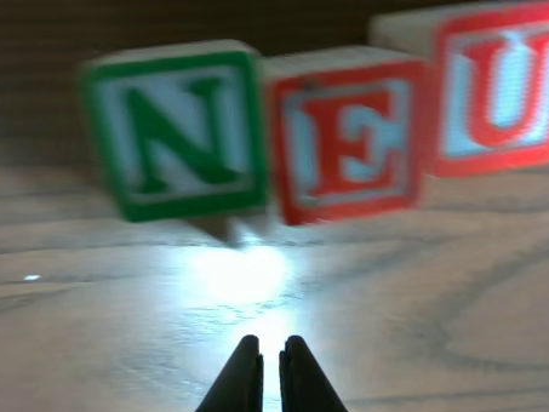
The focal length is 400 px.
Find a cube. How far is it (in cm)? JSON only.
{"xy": [172, 95], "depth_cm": 6.5}
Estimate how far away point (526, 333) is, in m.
0.149
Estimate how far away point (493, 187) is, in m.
0.118
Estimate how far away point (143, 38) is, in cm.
8.8
